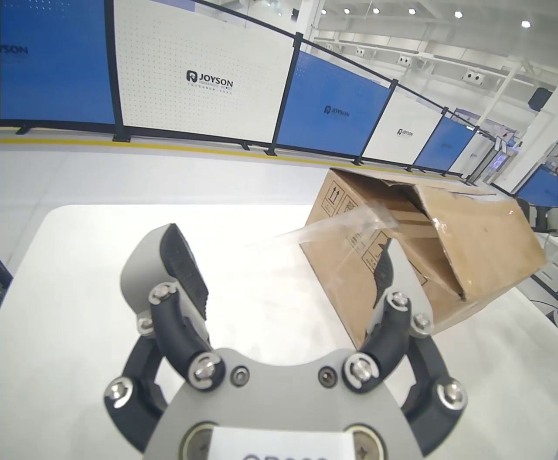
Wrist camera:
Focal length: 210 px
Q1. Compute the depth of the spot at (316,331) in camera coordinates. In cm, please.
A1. 29.2 cm

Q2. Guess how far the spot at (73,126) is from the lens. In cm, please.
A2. 160.8 cm

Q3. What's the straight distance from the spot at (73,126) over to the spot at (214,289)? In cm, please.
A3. 233.0 cm

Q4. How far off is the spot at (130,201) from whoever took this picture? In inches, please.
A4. 51.5 in

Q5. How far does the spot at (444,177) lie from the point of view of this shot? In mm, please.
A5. 4505 mm

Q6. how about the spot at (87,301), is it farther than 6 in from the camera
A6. yes

